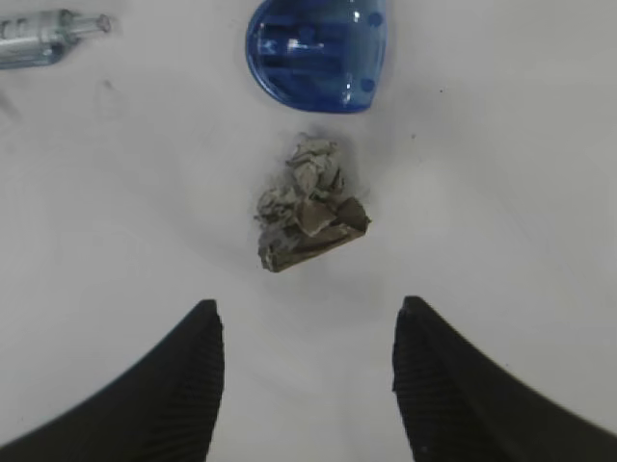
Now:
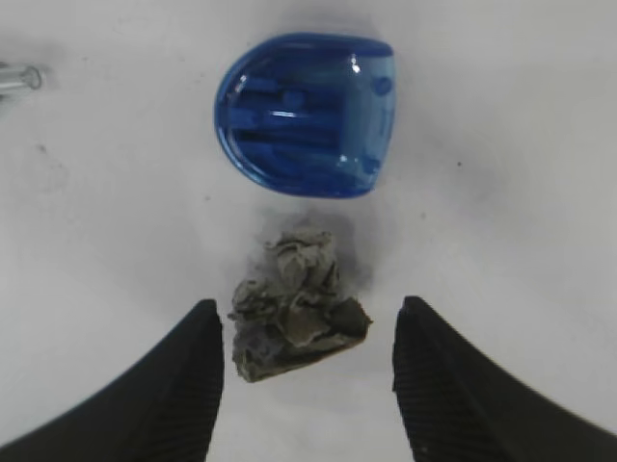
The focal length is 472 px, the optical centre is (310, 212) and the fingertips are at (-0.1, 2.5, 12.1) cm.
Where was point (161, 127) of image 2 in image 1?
[201, 64]
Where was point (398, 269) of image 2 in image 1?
[393, 184]
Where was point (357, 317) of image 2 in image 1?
[358, 212]
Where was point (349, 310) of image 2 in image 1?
[352, 206]
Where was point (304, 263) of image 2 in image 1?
[316, 169]
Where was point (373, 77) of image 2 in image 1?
[367, 12]
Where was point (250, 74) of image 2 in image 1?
[273, 12]
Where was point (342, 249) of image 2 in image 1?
[347, 167]
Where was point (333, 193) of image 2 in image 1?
[338, 109]
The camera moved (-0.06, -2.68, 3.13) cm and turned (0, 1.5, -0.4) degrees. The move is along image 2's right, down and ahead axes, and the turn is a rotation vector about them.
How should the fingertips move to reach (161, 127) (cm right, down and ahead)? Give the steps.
In image 1: (201, 64)
Lens distortion: small
Without the rotation = (201, 64) rotated by (0, -1.5, 0.4) degrees = (189, 62)
Disparity in y = 62 − 127 = -65 px
Pixels from centre = 62 − 212 = -150 px
Depth = (focal length × move down − pixels from centre × move ahead) / disparity = (472 × (-2.68) − (-150) × 3.13) / (-65) = (-1264.96 − (-469.5)) / (-65) = -795.46 / (-65) = 12.2 cm
Right of the camera = (x − centre x) × depth / focal length = (161 − 310) × 12.2 / 472 = -3.9 cm
Down from the camera = (y − centre y) × depth / focal length = (127 − 212) × 12.2 / 472 = -2.2 cm
Offset = (right, down, depth) − fingertips = (-3.9, -2.2, 12.2) − (-0.1, 2.5, 12.1) = (-3.8, -4.7, 0.1) cm
Would the fingertips close on that exact spot? no
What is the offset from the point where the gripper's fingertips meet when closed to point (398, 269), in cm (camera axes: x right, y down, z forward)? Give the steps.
In image 1: (393, 184)
Lens distortion: small
Without the rotation = (393, 184) rotated by (0, -1.5, 0.4) degrees = (381, 185)
Disparity in y = 185 − 269 = -84 px
Pixels from centre = 185 − 212 = -27 px
Depth = (focal length × move down − pixels from centre × move ahead) / disparity = (472 × (-2.68) − (-27) × 3.13) / (-84) = (-1264.96 − (-84.51)) / (-84) = -1180.45 / (-84) = 14.1 cm
Right of the camera = (x − centre x) × depth / focal length = (398 − 310) × 14.1 / 472 = 2.6 cm
Down from the camera = (y − centre y) × depth / focal length = (269 − 212) × 14.1 / 472 = 1.7 cm
Offset = (right, down, depth) − fingertips = (2.6, 1.7, 14.1) − (-0.1, 2.5, 12.1) = (2.7, -0.8, 2.0) cm
Would the fingertips close on that exact spot? no
